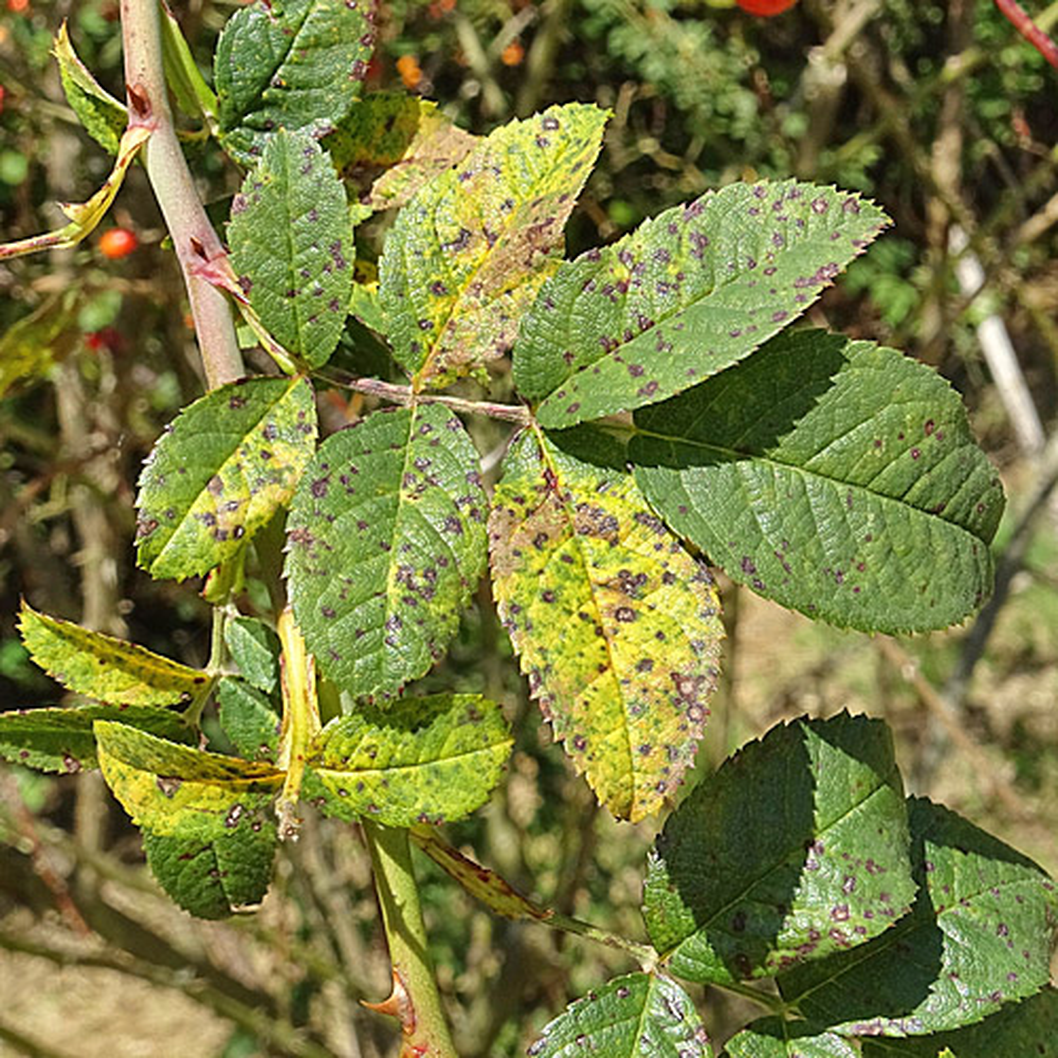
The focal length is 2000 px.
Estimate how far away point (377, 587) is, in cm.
16.9
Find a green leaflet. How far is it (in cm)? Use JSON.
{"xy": [604, 616], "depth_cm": 17.4}
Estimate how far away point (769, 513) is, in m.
0.18
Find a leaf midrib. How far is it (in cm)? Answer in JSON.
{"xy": [788, 468], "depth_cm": 17.8}
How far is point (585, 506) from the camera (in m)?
0.18
